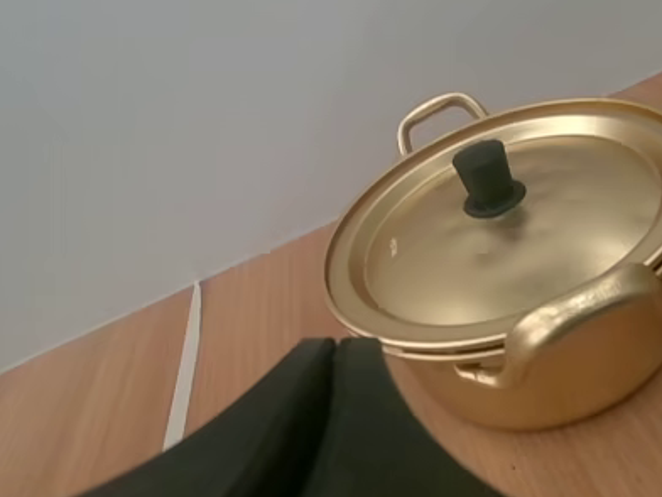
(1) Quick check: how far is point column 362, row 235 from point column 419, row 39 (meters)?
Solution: Approximately 0.192 m.
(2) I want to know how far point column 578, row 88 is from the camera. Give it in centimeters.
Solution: That's 47.0 cm.
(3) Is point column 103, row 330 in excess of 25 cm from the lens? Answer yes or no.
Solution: Yes
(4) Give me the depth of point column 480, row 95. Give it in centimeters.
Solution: Estimated at 46.9 cm.
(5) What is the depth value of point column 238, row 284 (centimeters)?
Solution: 49.8 cm from the camera.
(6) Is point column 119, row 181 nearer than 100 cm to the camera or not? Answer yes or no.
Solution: Yes
